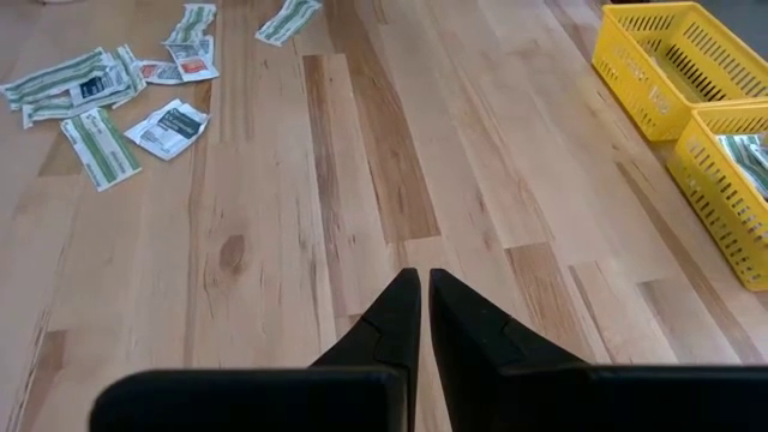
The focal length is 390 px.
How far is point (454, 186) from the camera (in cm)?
32.3
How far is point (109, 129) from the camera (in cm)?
32.4
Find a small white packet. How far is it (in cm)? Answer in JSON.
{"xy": [172, 127], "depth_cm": 33.1}
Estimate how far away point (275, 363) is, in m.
0.238
